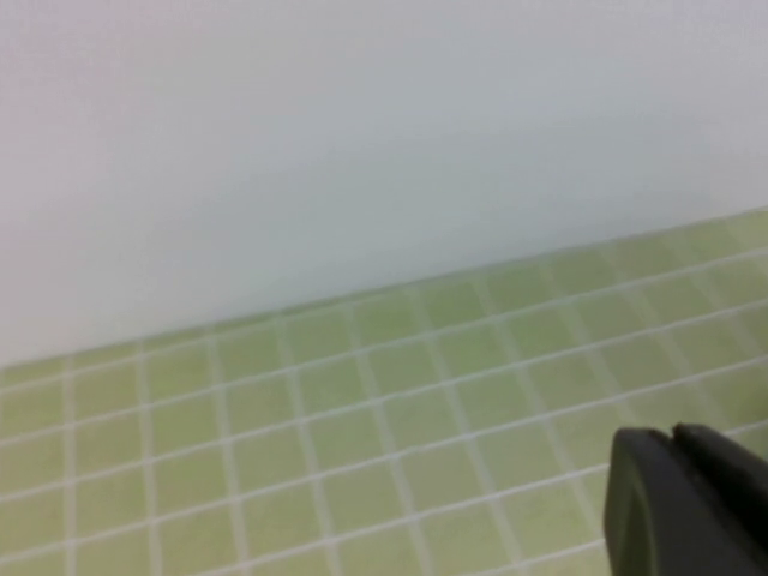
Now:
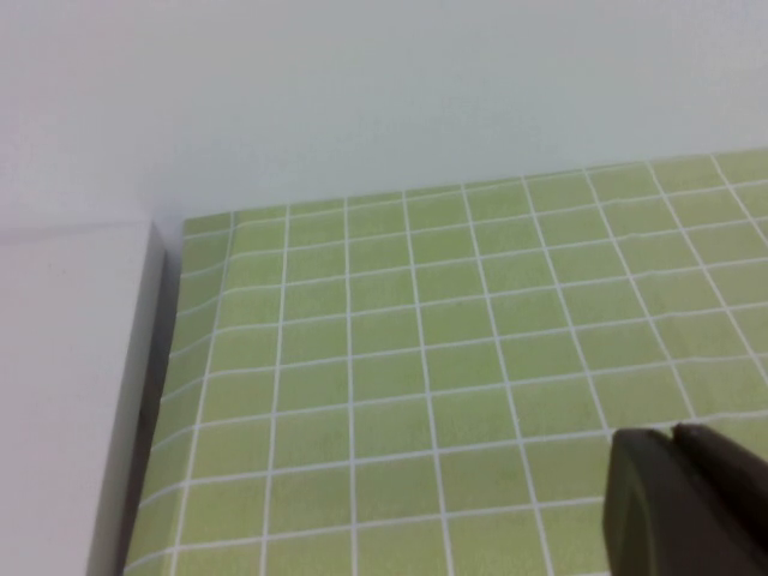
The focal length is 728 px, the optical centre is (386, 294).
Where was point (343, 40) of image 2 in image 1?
[62, 197]
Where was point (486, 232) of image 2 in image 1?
[267, 387]
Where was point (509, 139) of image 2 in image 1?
[287, 273]
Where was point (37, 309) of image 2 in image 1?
out of view
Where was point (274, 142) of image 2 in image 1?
[3, 301]
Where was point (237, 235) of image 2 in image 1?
out of view
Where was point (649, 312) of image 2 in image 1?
[436, 495]
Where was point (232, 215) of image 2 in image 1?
out of view
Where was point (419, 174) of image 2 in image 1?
[191, 313]
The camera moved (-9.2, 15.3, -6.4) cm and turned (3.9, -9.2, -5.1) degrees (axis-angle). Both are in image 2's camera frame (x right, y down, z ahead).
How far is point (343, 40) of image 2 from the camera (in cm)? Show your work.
Match in image 1: (62, 197)
Lens distortion: small
Corrected for the turn = (62, 197) rotated by (-3.9, 9.2, 5.1) degrees = (202, 229)
Parallax in y = 229 - 40 = 189 px
Pixels from centre = 229 - 294 = -65 px
Depth = (focal length * move down - pixels from centre * move ahead) / parallax = (728 * 15.3 - (-65) * (-6.4)) / 189 = (11138.4 - 416) / 189 = 10722.4 / 189 = 56.7 cm
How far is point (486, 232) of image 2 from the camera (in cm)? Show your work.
Match in image 1: (267, 387)
Lens distortion: small
Corrected for the turn = (267, 387) rotated by (-3.9, 9.2, 5.1) degrees = (374, 430)
Parallax in y = 430 - 232 = 198 px
Pixels from centre = 430 - 294 = 136 px
Depth = (focal length * move down - pixels from centre * move ahead) / parallax = (728 * 15.3 - 136 * (-6.4)) / 198 = (11138.4 - (-870.4)) / 198 = 12008.8 / 198 = 60.7 cm
